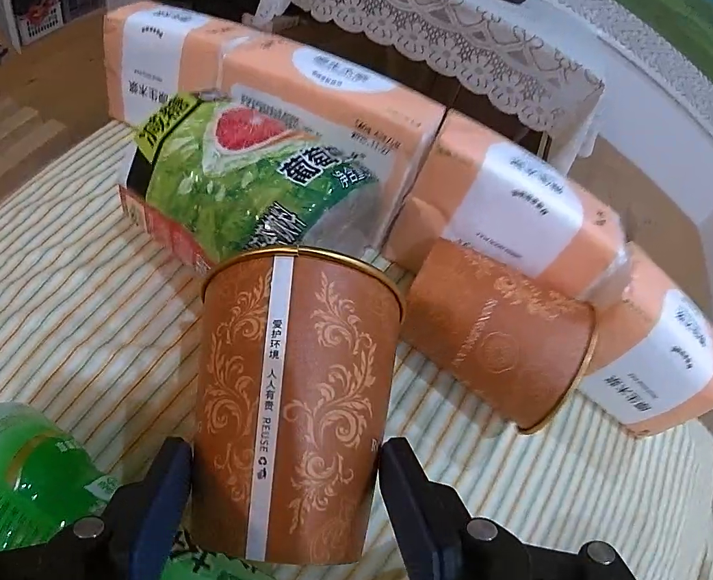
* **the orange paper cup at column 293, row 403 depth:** 100 mm
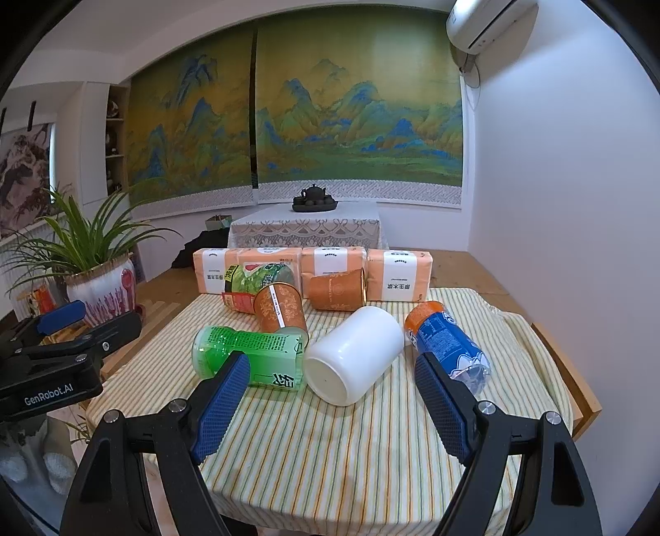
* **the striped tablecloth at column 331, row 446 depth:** 197 mm
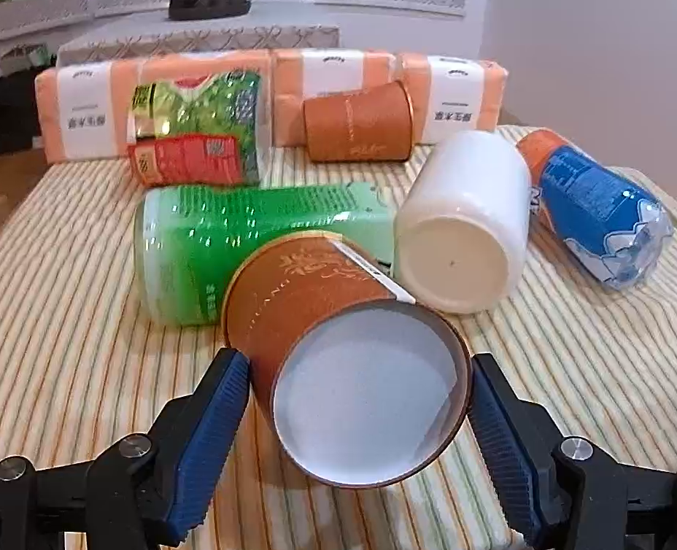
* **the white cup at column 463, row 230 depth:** 197 mm
